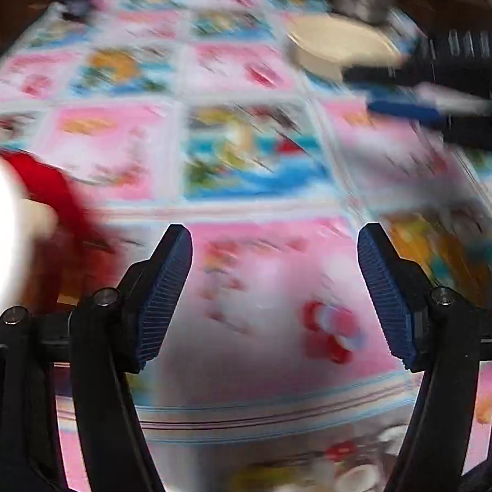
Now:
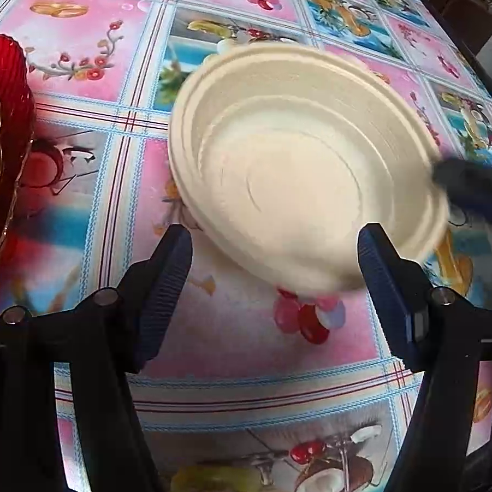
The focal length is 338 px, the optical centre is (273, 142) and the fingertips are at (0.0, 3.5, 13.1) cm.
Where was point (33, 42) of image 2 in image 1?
[74, 160]
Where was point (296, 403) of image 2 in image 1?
[330, 411]
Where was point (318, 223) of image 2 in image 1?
[336, 258]
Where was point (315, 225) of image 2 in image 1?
[334, 260]
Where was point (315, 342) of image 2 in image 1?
[342, 361]
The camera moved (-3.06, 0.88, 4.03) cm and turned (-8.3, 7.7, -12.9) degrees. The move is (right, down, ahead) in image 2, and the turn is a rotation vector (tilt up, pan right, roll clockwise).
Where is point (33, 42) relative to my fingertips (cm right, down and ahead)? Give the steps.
Same point in image 1: (74, 160)
Lens distortion: too large to triangulate
Depth ≈ 19.2 cm
Right of the camera ≈ -17.5 cm
Down from the camera ≈ -7.3 cm
Offset = (right, down, depth) − fingertips = (-17.5, -7.3, 19.2) − (0.0, 3.5, 13.1) = (-17.5, -10.8, 6.1) cm
Between the fingers? no
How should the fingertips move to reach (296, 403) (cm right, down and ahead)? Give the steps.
Same point in image 1: (330, 411)
Lens distortion: too large to triangulate
Depth ≈ 11.7 cm
Right of the camera ≈ 1.0 cm
Down from the camera ≈ 11.6 cm
Offset = (right, down, depth) − fingertips = (1.0, 11.6, 11.7) − (0.0, 3.5, 13.1) = (1.0, 8.1, -1.4) cm
Between the fingers? no
